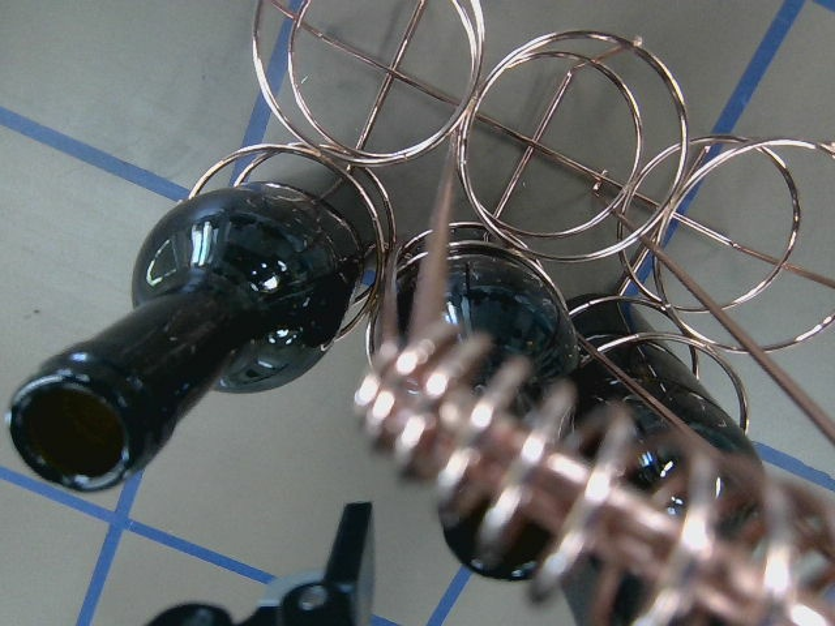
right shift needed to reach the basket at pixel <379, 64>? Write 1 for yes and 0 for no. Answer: 0
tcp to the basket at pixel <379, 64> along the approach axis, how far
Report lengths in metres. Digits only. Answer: 0.185
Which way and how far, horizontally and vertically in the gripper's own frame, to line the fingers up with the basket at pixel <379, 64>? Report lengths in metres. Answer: left 0.035, then up 0.178
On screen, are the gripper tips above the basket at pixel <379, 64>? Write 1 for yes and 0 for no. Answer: 0
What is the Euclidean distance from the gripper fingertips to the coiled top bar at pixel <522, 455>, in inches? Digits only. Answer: 2.5
